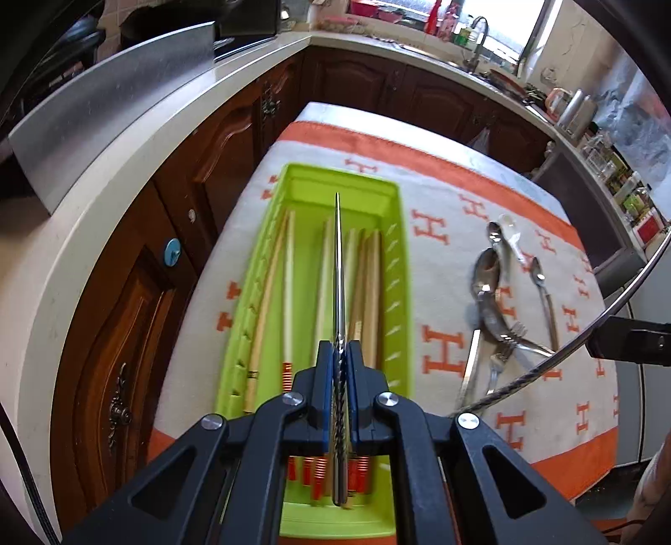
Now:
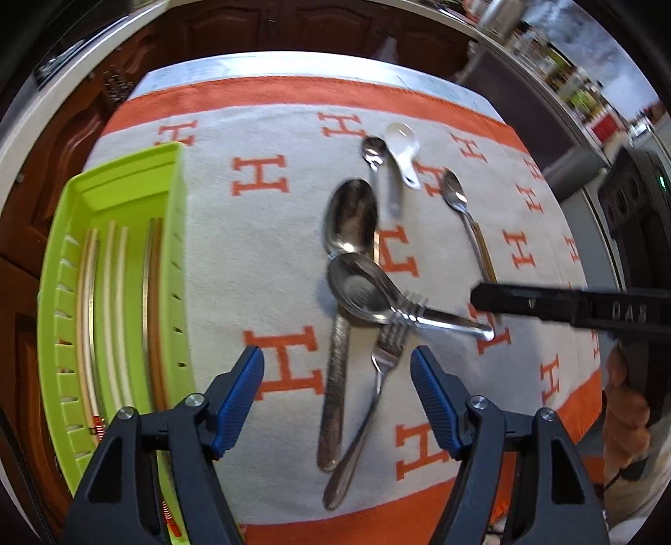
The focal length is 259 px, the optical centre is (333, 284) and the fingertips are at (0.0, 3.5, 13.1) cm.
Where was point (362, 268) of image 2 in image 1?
[492, 305]
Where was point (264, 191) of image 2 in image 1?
[434, 239]
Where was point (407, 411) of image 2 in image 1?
[505, 404]
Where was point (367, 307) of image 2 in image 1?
[494, 330]
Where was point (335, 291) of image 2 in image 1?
[483, 313]
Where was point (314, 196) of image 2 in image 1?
[463, 253]
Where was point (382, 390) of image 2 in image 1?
[494, 385]
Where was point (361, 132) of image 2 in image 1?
[485, 216]
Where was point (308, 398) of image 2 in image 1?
[455, 379]
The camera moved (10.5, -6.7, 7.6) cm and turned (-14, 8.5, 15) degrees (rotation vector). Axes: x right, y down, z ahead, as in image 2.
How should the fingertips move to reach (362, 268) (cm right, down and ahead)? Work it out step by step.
Match in image 1: (492, 305)
Lens distortion: too large to triangulate
Estimated depth ≈ 17.1 cm
Right of the camera = (x - centre x) · depth / focal length = (362 - 333) · 17.1 / 259 = 1.9 cm
Down from the camera = (y - centre y) · depth / focal length = (268 - 284) · 17.1 / 259 = -1.1 cm
Offset = (right, down, depth) - fingertips = (1.9, -1.1, 17.1) - (0.0, 3.5, 13.1) = (1.9, -4.6, 4.0) cm
Between the fingers? no
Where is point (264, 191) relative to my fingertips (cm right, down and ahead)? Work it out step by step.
Match in image 1: (434, 239)
Lens distortion: too large to triangulate
Estimated depth ≈ 19.1 cm
Right of the camera ≈ -5.5 cm
Down from the camera ≈ -7.4 cm
Offset = (right, down, depth) - fingertips = (-5.5, -7.4, 19.1) - (0.0, 3.5, 13.1) = (-5.5, -10.9, 6.0) cm
Between the fingers? no
